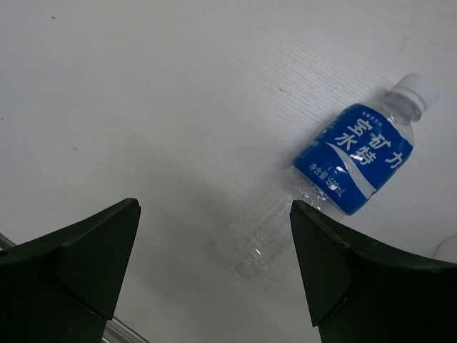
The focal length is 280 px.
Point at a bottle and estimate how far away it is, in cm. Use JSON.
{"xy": [353, 157], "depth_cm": 20.4}
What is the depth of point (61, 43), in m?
0.287
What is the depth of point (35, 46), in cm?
29.1
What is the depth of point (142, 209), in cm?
28.9
